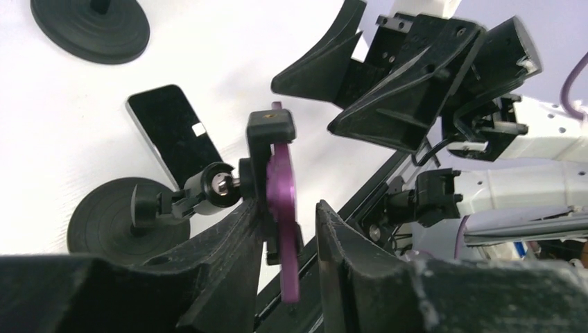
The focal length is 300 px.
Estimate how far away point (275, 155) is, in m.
0.128
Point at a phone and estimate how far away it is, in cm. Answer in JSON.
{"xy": [162, 112], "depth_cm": 36.0}
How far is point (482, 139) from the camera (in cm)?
32.6
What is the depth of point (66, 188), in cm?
28.6
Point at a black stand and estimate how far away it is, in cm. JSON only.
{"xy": [96, 28], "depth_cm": 32.9}
